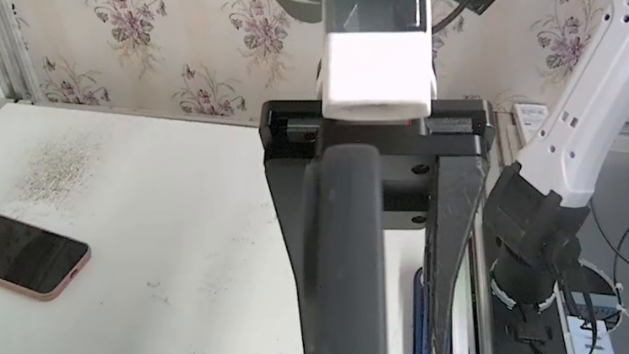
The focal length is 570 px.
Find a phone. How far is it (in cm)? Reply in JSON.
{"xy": [14, 253], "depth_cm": 64.9}
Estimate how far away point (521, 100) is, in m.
0.882
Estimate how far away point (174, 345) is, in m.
0.573
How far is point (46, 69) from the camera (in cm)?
95.3
